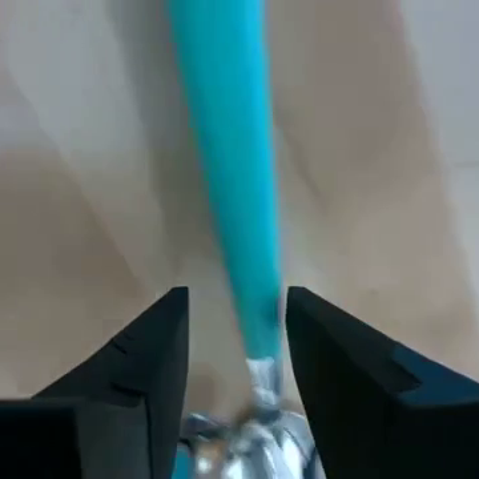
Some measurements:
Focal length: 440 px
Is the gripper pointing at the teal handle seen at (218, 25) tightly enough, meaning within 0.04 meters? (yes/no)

no

